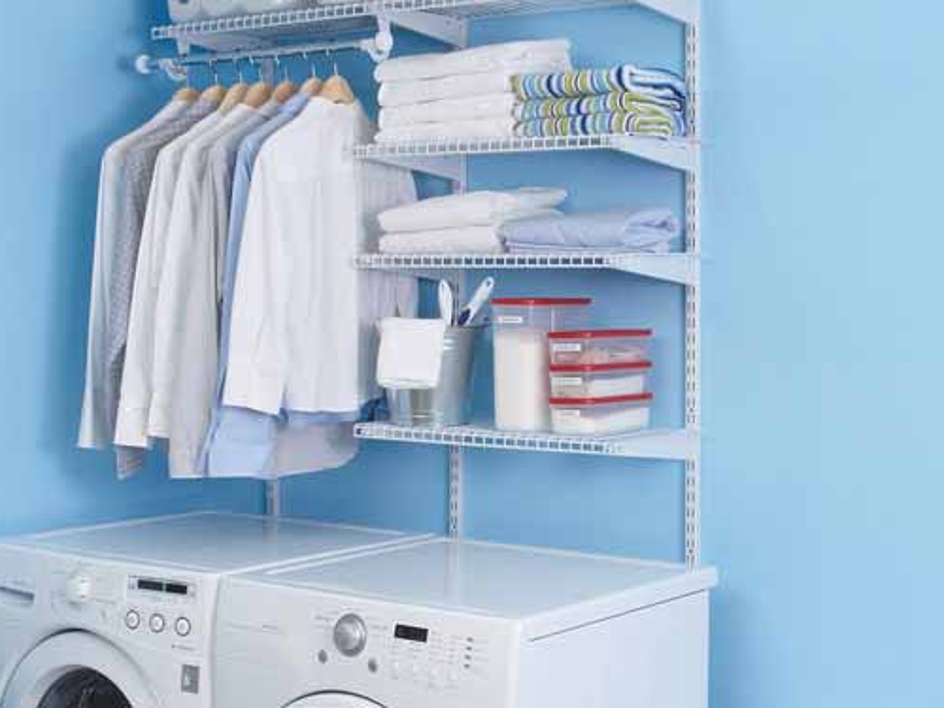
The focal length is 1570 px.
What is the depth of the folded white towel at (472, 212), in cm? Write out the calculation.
Opposite edges: (376, 217), (563, 201)
Real span ≈ 36.2 cm
Apparent span = sqrt((563 - 376)^2 + (217 - 201)^2) = 188 px
Distance = focal length * real span / apparent span = 1570 * 36.2 / 188 = 302.3 cm
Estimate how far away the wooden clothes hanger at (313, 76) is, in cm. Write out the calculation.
Opposite edges: (314, 54), (309, 97)
Real span ≈ 9.0 cm
Apparent span = sqrt((314 - 309)^2 + (97 - 54)^2) = 43 px
Distance = focal length * real span / apparent span = 1570 * 9.0 / 43 = 328.6 cm
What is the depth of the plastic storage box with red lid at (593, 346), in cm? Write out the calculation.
Opposite edges: (548, 348), (651, 343)
Real span ≈ 19.1 cm
Apparent span = sqrt((651 - 548)^2 + (348 - 343)^2) = 103 px
Distance = focal length * real span / apparent span = 1570 * 19.1 / 103 = 291.1 cm
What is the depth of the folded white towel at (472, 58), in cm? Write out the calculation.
Opposite edges: (373, 73), (570, 47)
Real span ≈ 37.9 cm
Apparent span = sqrt((570 - 373)^2 + (73 - 47)^2) = 199 px
Distance = focal length * real span / apparent span = 1570 * 37.9 / 199 = 299.0 cm
